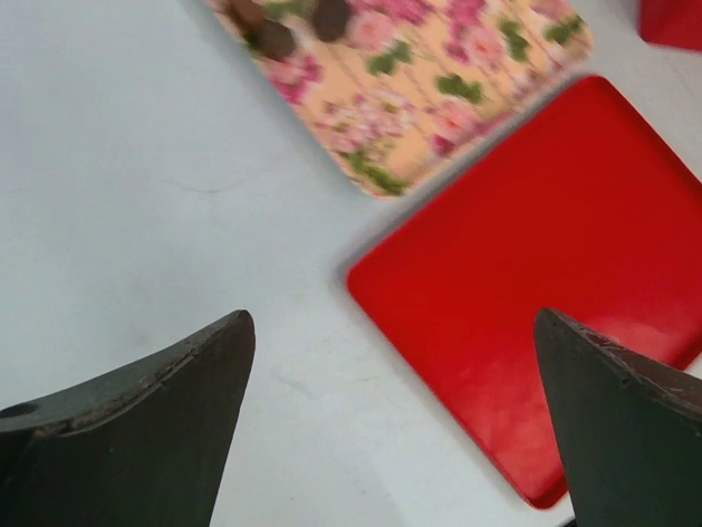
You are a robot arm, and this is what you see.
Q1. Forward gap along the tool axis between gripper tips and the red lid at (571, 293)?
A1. ~11 centimeters

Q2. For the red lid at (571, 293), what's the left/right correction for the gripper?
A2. 12 centimeters to the right

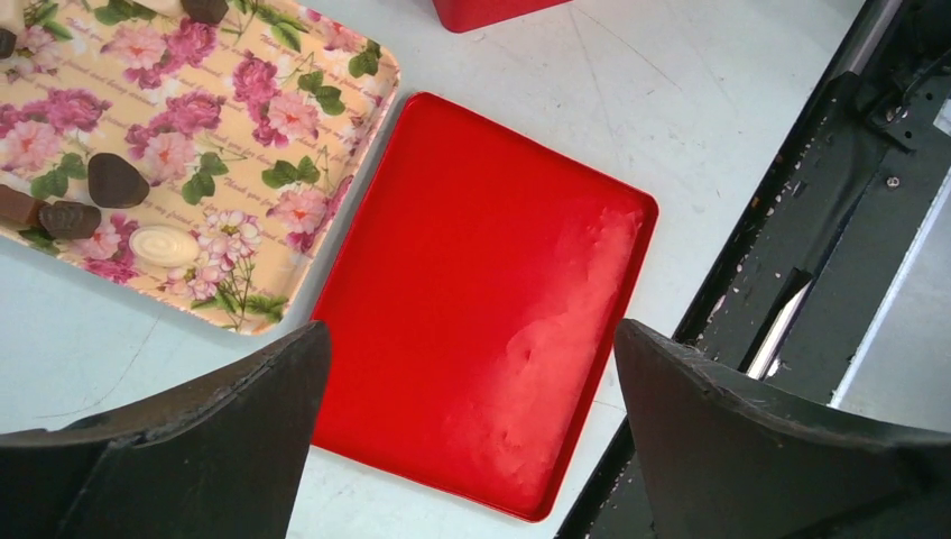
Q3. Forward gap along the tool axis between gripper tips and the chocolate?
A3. ~15 centimeters

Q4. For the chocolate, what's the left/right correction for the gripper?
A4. 22 centimeters to the left

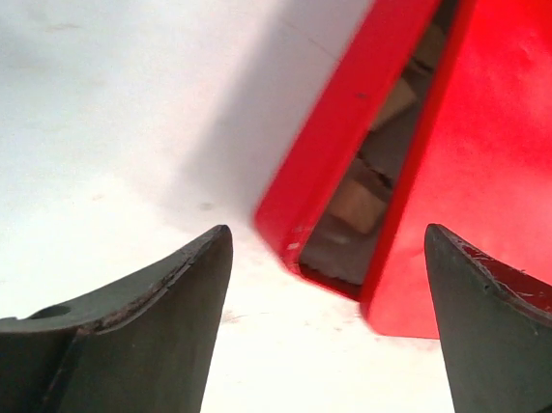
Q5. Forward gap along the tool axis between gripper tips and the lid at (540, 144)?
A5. ~8 centimeters

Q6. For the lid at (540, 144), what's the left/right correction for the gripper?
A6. 12 centimeters to the right

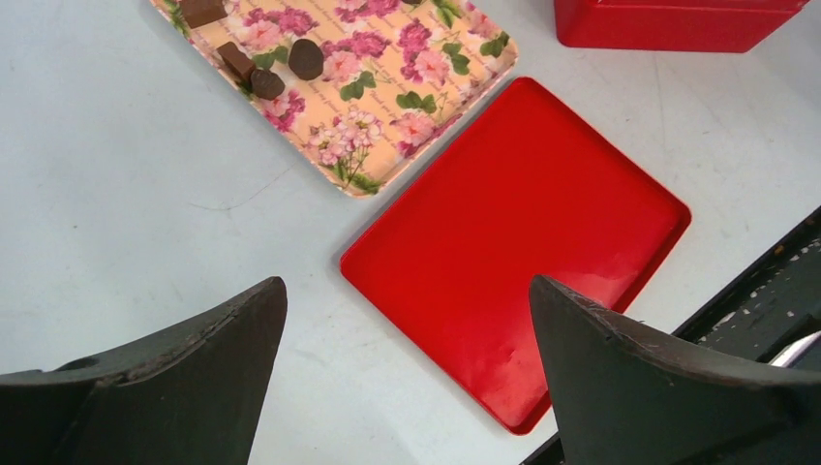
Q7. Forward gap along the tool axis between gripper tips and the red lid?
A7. ~14 centimeters

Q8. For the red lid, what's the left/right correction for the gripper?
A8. 10 centimeters to the right

